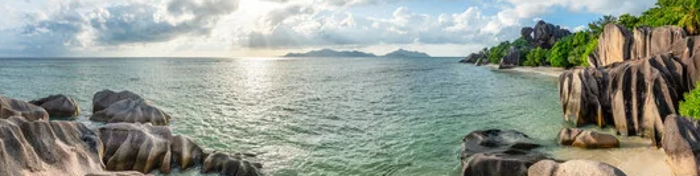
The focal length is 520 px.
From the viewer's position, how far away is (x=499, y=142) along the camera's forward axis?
2258 cm

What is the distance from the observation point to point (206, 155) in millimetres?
22405

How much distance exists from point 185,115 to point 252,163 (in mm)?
21228

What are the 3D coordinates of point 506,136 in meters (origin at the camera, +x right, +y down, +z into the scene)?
(7.51, 2.36, 23.79)

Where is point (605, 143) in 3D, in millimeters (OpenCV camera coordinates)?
(11101, 2465, 20890)

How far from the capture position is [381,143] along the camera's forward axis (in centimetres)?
2700

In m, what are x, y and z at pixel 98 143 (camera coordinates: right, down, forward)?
(-6.86, 1.53, 16.62)

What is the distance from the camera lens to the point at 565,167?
13146 mm

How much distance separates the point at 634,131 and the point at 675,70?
3.97 m

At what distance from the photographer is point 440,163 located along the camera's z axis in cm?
2131

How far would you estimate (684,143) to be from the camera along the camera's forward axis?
14732mm

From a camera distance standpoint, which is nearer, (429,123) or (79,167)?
(79,167)

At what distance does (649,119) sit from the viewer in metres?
21.9

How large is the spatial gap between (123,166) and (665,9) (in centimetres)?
6280

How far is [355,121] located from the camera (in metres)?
36.6

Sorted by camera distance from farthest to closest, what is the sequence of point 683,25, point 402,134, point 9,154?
point 683,25 > point 402,134 > point 9,154

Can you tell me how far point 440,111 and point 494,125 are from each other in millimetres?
8373

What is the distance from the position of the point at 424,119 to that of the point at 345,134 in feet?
21.8

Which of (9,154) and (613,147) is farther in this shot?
(613,147)

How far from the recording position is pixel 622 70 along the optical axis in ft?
82.0

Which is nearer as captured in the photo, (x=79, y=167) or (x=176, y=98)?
(x=79, y=167)

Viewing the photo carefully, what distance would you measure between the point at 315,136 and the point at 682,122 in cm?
1945

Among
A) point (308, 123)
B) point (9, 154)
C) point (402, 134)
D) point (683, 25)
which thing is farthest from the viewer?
point (683, 25)
